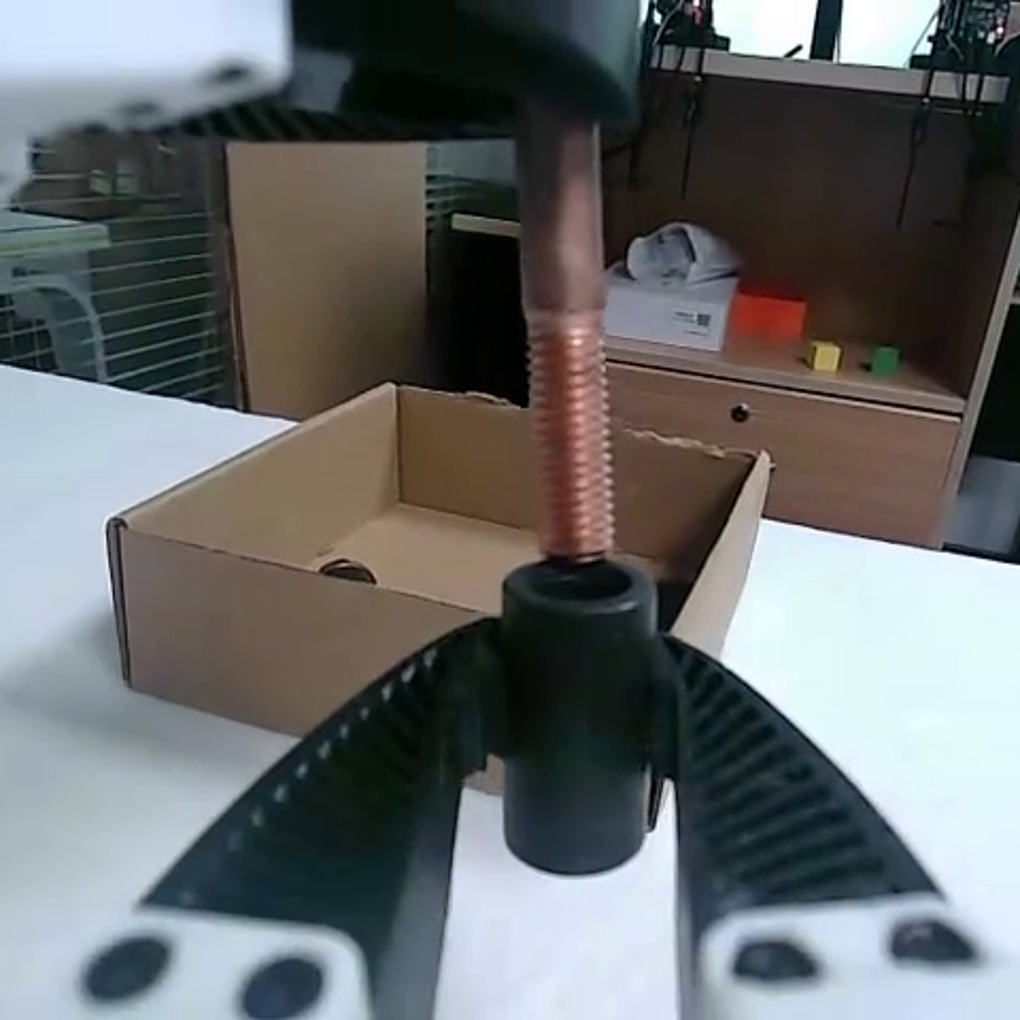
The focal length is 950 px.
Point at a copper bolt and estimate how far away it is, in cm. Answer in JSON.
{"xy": [557, 143], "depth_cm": 11.7}
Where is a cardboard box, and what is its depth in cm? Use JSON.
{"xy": [406, 483], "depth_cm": 39.1}
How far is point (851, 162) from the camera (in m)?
1.311
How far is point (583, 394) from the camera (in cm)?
12.2
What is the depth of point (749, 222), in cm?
137.6
